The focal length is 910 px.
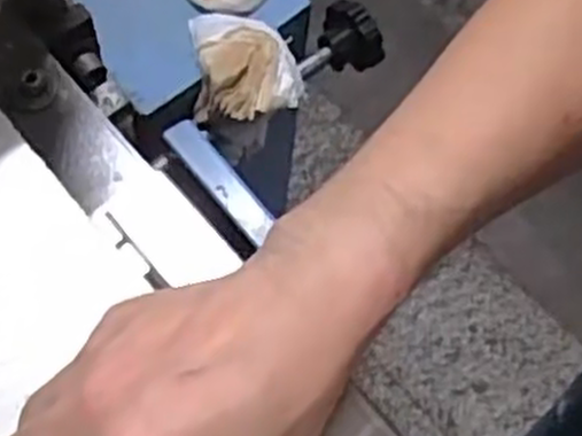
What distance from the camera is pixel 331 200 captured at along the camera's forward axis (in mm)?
326

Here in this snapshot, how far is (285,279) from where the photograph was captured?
1.027ft

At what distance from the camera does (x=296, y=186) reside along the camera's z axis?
1.40m

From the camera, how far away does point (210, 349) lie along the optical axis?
304mm

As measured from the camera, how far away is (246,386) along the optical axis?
0.989ft

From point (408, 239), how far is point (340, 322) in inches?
1.47

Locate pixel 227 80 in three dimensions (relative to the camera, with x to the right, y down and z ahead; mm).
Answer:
(-44, -96, 628)

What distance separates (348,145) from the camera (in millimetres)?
1455

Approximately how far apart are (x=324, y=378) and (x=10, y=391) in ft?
0.46

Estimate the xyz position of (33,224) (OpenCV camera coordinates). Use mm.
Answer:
(-112, 2, 397)

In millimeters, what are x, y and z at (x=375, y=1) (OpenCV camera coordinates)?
(146, -375, 1560)

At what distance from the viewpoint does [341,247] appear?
1.028 ft

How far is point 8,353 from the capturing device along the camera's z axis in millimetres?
376

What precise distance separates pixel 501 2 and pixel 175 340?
0.19 m

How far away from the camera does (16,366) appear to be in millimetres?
374

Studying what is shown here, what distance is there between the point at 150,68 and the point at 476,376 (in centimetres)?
81.5
